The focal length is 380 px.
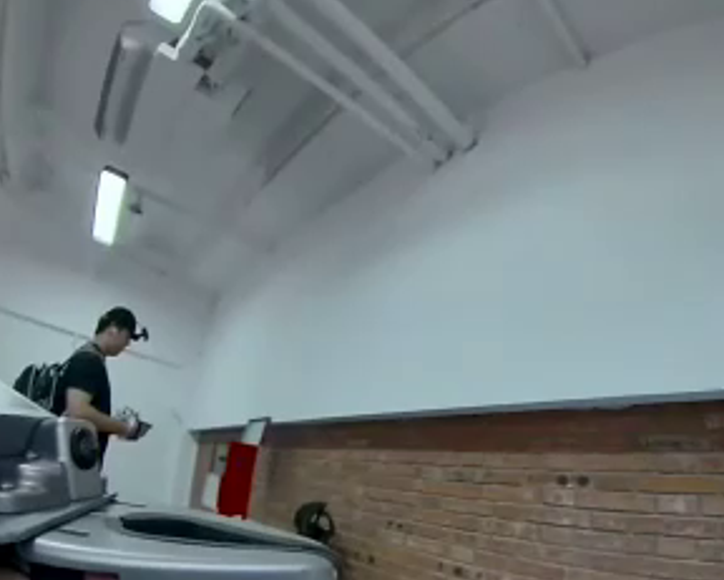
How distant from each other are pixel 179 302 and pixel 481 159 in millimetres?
4246

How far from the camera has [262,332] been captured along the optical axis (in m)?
3.213

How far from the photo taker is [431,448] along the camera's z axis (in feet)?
4.641

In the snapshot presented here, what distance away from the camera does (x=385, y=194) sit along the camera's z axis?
248.8 centimetres

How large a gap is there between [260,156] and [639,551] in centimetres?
330.3

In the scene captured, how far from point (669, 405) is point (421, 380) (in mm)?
906

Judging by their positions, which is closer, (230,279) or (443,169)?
(443,169)

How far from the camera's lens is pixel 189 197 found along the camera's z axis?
12.071 ft

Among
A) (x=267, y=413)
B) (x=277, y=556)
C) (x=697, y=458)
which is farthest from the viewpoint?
(x=267, y=413)

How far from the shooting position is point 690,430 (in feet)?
2.259

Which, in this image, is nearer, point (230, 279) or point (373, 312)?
point (373, 312)

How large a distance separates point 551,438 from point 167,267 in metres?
4.937

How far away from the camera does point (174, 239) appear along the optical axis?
4334mm

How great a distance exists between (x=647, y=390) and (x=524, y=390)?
0.379 meters

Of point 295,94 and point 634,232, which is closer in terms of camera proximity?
point 634,232

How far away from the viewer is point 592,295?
100.6cm

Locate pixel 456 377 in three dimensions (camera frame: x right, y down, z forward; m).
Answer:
(0.322, 0.301, 1.296)

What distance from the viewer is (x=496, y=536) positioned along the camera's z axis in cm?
99.7

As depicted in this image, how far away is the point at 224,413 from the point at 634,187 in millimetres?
3355

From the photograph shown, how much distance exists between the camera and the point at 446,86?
2.123m

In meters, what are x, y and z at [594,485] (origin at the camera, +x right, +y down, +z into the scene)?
(0.637, 0.534, 0.827)

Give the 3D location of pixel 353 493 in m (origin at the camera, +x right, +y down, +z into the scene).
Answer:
(-0.090, 0.948, 1.688)

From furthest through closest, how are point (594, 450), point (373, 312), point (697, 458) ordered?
point (373, 312)
point (594, 450)
point (697, 458)
